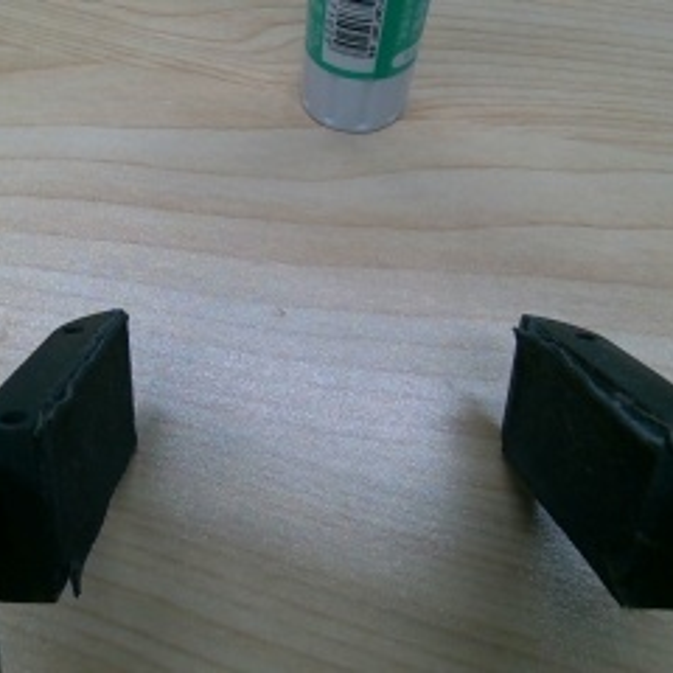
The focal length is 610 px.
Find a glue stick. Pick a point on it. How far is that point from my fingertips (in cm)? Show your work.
Where the fingertips would meet: at (319, 371), depth: about 11.2 cm
Glue stick: at (360, 32), depth: about 11.9 cm
Ahead = object depth - fingertip depth = 11.9 - 11.2 = 0.7 cm
Right of the fingertips: about 0.9 cm
Down from the fingertips: about -6.6 cm
Straight-line distance = sqrt(ahead^2 + right^2 + down^2) = sqrt(0.7^2 + 0.9^2 + (-6.6)^2) = 6.7 cm
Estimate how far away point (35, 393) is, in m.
0.068
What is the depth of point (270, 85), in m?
0.148
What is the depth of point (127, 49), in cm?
15.5
